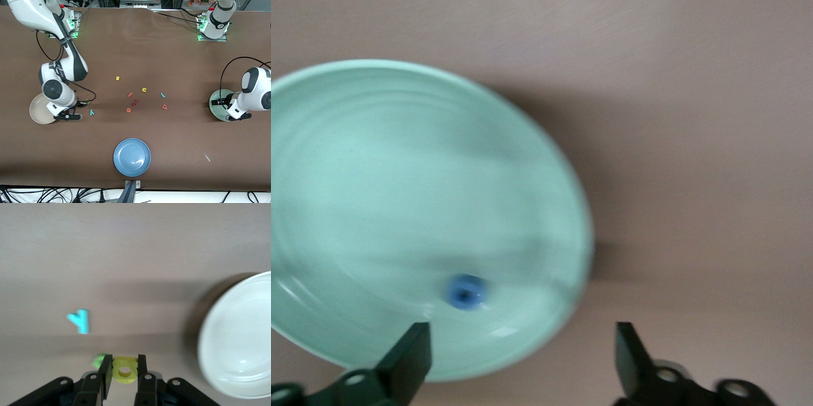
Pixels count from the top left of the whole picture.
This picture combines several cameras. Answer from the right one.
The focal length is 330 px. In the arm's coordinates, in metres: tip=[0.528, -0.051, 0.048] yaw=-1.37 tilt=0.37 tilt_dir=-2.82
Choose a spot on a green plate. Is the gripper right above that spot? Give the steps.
Green plate: at (374, 169)
Where the gripper would land: (523, 268)
Gap right in the image ≈ -0.080 m
Gap up in the image ≈ 0.069 m
Image right, in the arm's axes = (cos(yaw), sin(yaw)) = (cos(-1.37), sin(-1.37)) = (0.199, -0.980)
Image up, in the arm's axes = (-sin(yaw), cos(yaw)) = (0.980, 0.199)
Move = gap right × image right + gap up × image up = -0.080 × (0.199, -0.980) + 0.069 × (0.980, 0.199) = (0.052, 0.092) m
Goal = tip + move = (0.528, -0.051) + (0.052, 0.092) = (0.580, 0.041) m
Length of the move = √(0.052² + 0.092²) = 0.106 m
Lined up (within 0.02 m)? 0.106 ≥ 0.02, so no
